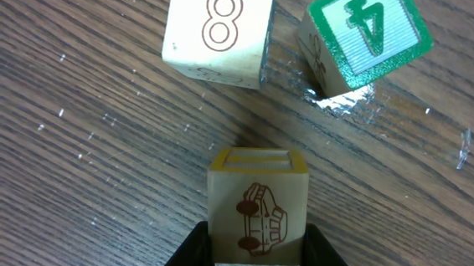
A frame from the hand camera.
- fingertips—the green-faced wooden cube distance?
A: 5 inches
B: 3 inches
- B
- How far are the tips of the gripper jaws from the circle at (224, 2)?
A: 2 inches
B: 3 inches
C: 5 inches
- B
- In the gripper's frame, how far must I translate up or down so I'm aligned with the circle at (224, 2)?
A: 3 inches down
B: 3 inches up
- B
